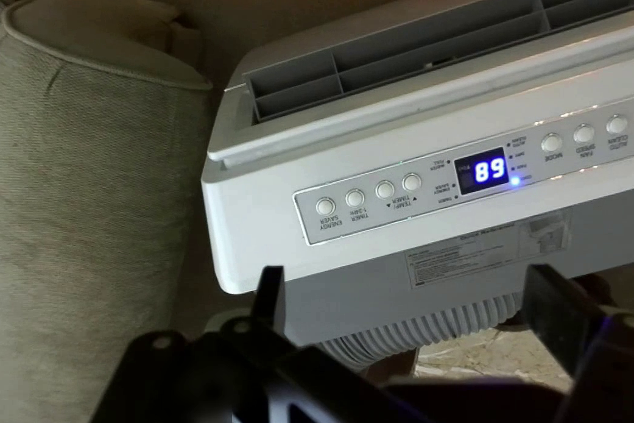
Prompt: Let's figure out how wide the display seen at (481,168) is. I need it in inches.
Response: 1.6 in

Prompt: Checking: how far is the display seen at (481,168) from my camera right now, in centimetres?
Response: 36.7 cm

